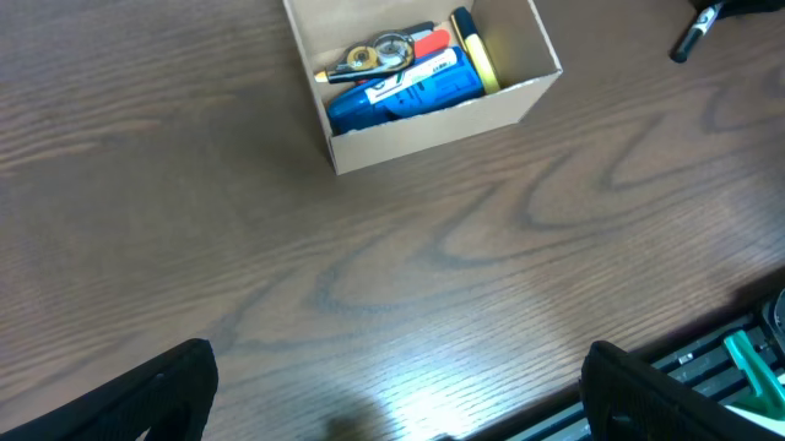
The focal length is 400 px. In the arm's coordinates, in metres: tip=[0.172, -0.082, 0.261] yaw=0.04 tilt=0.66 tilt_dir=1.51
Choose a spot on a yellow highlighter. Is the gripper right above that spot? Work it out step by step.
Yellow highlighter: at (464, 26)
Going straight down, the gripper lands at: (370, 317)
Offset right in the image ≈ 0.087 m
Offset up in the image ≈ 0.286 m
Image right, in the arm's axes = (cos(yaw), sin(yaw)) = (cos(0.04), sin(0.04)) = (0.999, 0.040)
Image up, in the arm's axes = (-sin(yaw), cos(yaw)) = (-0.040, 0.999)
Move = offset right × image right + offset up × image up = 0.087 × (0.999, 0.040) + 0.286 × (-0.040, 0.999) = (0.075, 0.289) m
New position = tip + move = (0.172, -0.082) + (0.075, 0.289) = (0.247, 0.207) m
Distance to move = √(0.075² + 0.289²) = 0.299 m
Lined up (within 0.02 m)? 0.299 ≥ 0.02, so no
